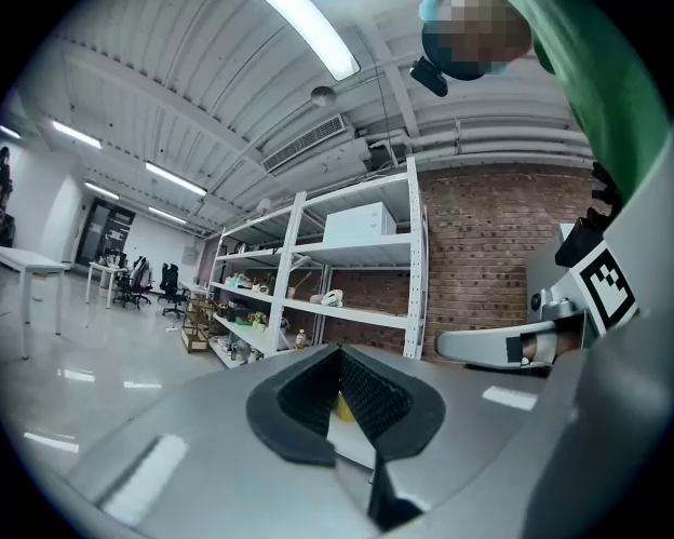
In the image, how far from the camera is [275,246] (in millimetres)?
2499

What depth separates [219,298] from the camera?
3072 millimetres

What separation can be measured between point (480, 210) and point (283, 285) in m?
1.856

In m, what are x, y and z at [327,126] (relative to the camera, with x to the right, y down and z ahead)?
(-0.088, -1.399, 1.283)

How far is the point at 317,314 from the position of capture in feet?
5.526

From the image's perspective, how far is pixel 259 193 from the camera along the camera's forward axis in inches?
113.43

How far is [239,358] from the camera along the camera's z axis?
5.312 ft

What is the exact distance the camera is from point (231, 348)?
164.5 cm

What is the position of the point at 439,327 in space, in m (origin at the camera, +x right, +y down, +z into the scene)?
(0.842, 0.485, 1.178)

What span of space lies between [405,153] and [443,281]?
1.330 metres

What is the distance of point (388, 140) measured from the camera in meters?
1.265

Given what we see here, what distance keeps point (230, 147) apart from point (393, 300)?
101.41 inches

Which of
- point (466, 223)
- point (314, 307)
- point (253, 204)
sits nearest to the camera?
point (314, 307)

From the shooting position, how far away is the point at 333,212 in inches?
57.02

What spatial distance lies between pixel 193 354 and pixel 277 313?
1.676 meters

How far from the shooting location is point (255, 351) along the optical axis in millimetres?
1481

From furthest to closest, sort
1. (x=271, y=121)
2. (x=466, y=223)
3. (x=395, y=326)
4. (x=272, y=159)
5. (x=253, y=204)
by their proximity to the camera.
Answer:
(x=253, y=204), (x=272, y=159), (x=271, y=121), (x=466, y=223), (x=395, y=326)

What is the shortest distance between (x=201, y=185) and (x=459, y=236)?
14.025 feet

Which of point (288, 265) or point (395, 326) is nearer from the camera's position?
point (395, 326)

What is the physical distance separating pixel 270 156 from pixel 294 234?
1.300 metres

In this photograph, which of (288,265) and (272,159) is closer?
(288,265)

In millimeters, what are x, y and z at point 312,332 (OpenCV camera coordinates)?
(-272, 706, 1752)

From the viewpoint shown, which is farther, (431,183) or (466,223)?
(431,183)
